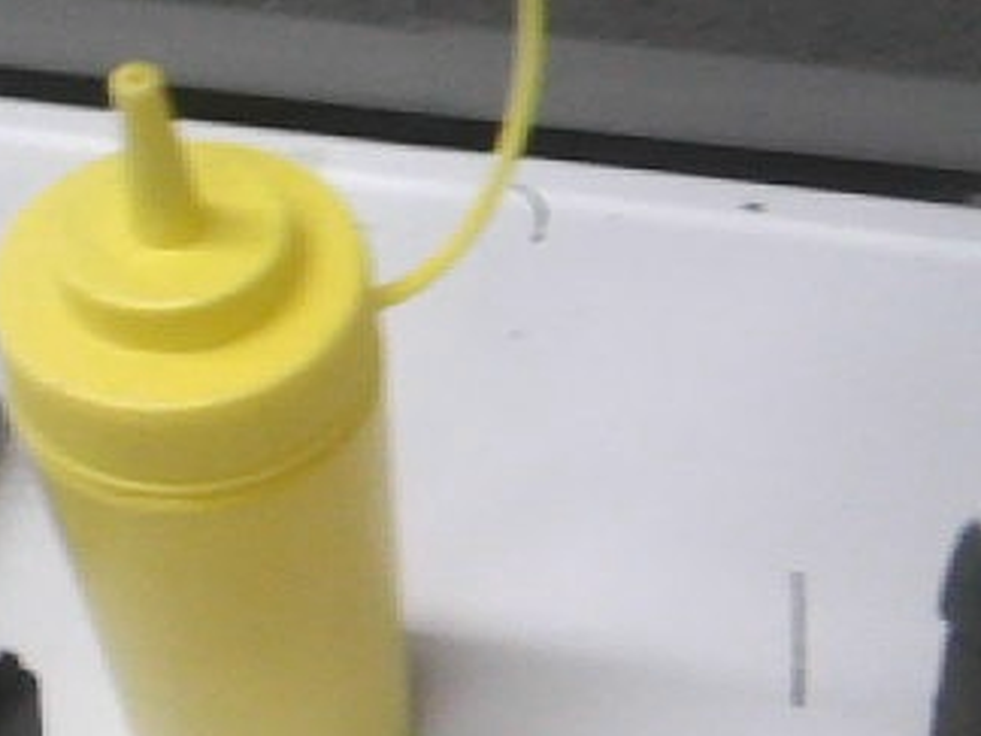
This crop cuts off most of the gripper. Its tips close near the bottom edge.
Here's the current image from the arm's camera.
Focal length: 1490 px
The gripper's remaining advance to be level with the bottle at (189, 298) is 0.106 metres.
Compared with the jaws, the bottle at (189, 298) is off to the left.
